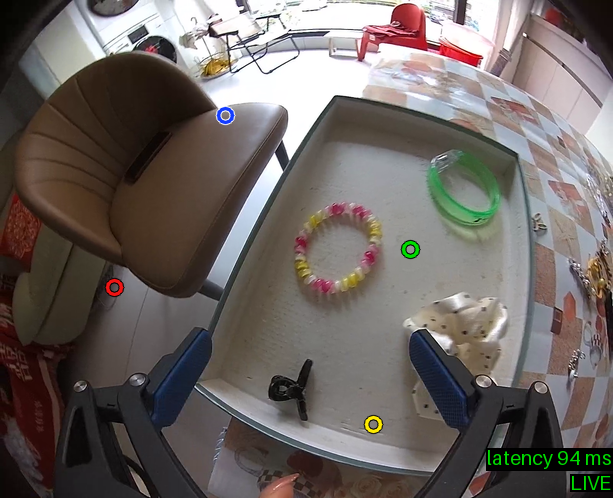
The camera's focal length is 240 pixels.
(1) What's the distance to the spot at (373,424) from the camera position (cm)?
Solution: 13.1 centimetres
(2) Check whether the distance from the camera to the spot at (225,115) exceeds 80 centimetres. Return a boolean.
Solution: False
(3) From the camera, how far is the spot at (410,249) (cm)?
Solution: 16.8 centimetres
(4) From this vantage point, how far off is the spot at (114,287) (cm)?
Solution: 88.0 centimetres
